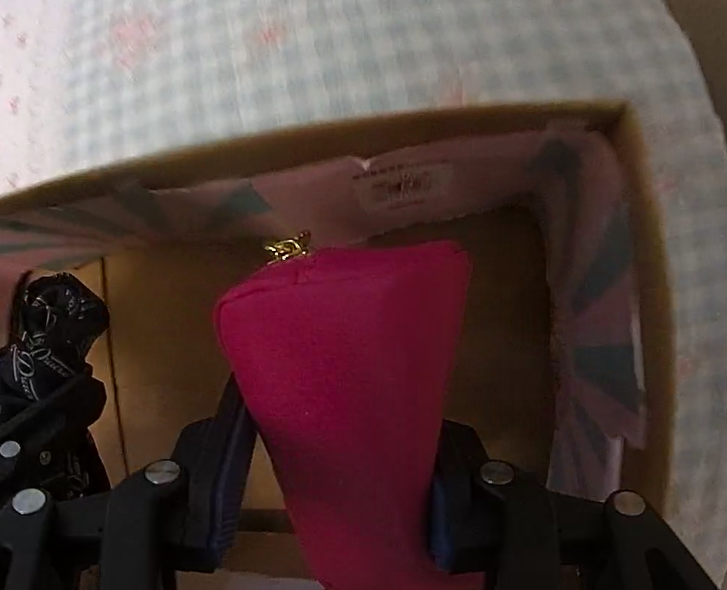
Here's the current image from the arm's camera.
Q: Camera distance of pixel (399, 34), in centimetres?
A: 19.8 cm.
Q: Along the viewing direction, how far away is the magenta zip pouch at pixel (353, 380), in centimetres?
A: 8.6 cm.
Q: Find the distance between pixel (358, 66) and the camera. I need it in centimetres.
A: 20.1 cm.
